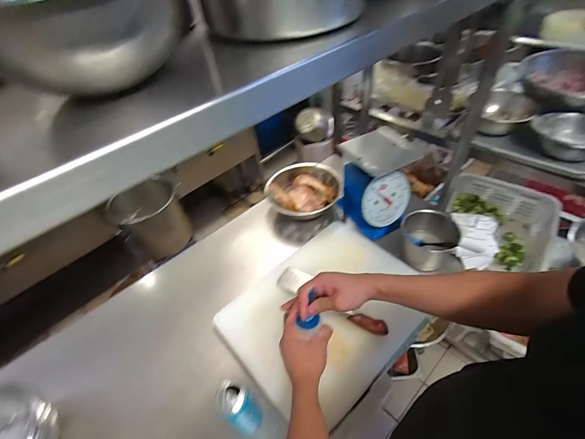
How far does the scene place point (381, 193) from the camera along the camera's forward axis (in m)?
0.836

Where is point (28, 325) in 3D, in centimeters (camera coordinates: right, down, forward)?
(-133.4, 53.7, 155.6)

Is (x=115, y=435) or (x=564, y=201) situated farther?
(x=564, y=201)

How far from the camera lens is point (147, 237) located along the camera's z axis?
1445 millimetres

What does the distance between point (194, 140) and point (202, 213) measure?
2.003m

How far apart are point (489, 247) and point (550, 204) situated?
56.2cm

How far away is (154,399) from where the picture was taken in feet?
2.200

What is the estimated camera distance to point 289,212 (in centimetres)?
86.9

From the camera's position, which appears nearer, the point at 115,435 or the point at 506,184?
the point at 115,435

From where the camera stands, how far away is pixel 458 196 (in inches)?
47.18

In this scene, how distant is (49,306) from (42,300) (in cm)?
5.2

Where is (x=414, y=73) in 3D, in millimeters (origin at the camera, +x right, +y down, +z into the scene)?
(370, -442, 935)

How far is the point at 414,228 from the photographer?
820mm

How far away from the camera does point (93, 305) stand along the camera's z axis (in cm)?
172.3

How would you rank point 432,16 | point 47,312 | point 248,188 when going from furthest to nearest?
point 248,188 → point 47,312 → point 432,16

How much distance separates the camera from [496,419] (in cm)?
41.1

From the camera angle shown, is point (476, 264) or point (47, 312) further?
point (47, 312)

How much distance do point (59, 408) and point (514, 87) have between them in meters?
1.425

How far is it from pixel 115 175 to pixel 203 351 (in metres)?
0.632

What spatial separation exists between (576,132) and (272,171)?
1.802 meters

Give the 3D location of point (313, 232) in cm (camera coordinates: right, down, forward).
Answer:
(6.5, 3.9, 93.0)

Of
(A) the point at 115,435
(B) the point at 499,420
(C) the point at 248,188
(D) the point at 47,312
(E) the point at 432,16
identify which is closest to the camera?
(E) the point at 432,16

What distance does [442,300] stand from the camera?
1.569ft
